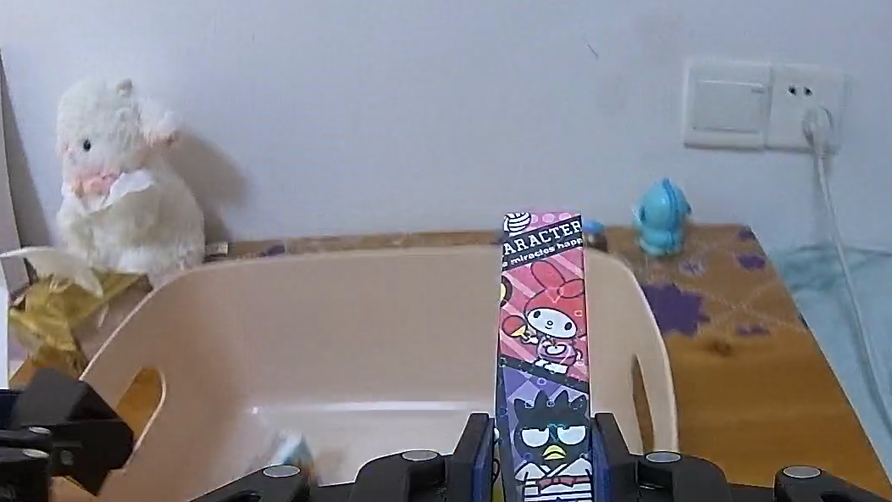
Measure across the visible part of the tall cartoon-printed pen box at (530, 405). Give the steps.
True size ≈ 2.0 cm
Edges: (495, 405), (590, 407)
Apparent size = √((590 − 495)² + (407 − 405)²) = 95 px
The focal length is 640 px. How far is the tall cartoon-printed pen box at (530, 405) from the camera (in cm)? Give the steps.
Depth = focal length × true size ÷ apparent size = 640 × 2.0 ÷ 95 = 13.5 cm
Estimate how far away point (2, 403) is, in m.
0.182
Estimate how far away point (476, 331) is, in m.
0.399
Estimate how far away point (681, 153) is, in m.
0.625
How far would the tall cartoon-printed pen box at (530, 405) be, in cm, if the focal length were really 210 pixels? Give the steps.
Depth = focal length × true size ÷ apparent size = 210 × 2.0 ÷ 95 = 4.4 cm
